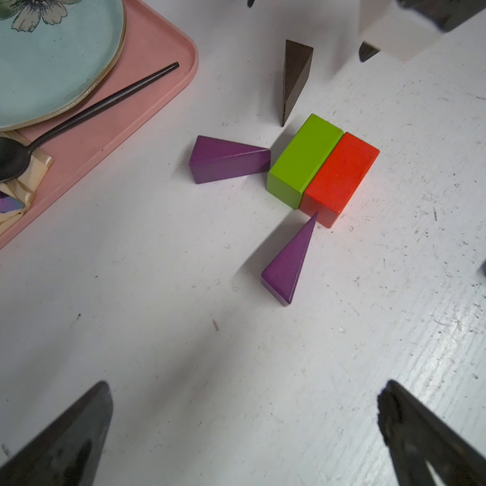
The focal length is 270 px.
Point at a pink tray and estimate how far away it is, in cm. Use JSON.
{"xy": [158, 44], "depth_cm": 28.1}
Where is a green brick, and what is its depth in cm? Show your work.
Location: (301, 160)
Edges: (285, 149), (318, 170)
Apparent size = √((318 - 285)² + (170 - 149)²) = 39 px
Actual size ≈ 2.9 cm
Depth = focal length · actual size / apparent size = 270 · 2.9 / 39 = 20.1 cm
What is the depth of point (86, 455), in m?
0.082
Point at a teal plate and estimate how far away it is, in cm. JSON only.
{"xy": [9, 71], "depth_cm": 26.9}
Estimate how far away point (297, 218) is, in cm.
22.1
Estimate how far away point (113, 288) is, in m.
0.212
